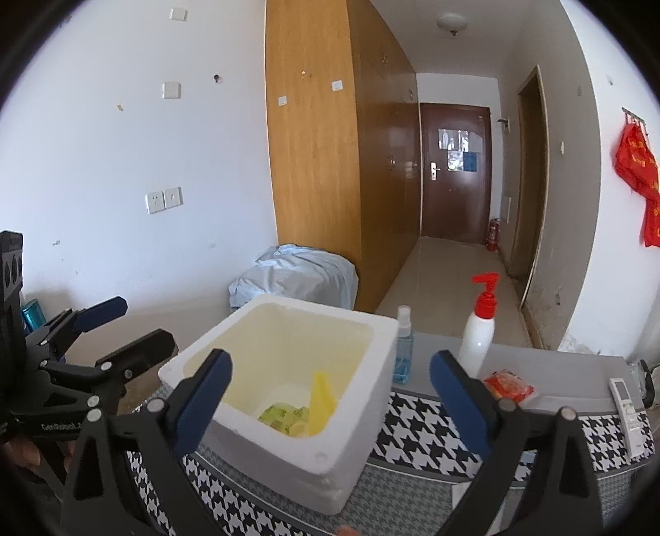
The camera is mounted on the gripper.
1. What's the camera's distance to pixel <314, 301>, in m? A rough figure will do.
1.2
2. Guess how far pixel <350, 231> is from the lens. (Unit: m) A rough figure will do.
1.4
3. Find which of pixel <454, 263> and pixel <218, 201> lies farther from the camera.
pixel <454, 263>
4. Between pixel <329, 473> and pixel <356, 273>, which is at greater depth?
pixel <356, 273>
